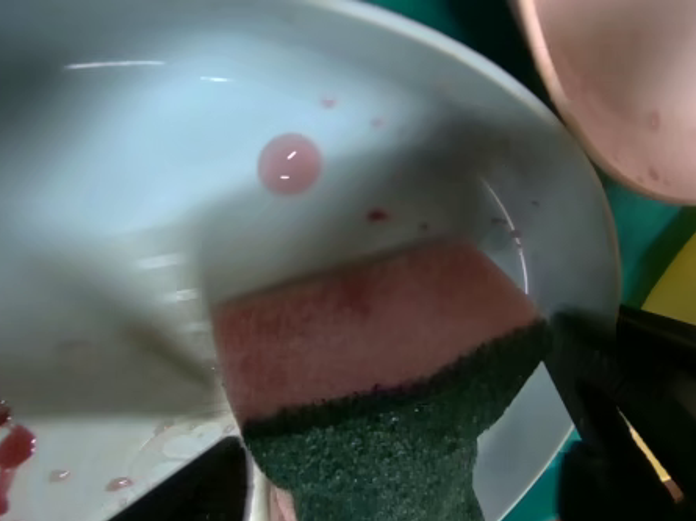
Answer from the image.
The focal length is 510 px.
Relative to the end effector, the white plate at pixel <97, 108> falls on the left.
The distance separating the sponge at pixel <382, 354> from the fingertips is 2.7 cm.
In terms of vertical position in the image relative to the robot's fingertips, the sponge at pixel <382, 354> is further up.
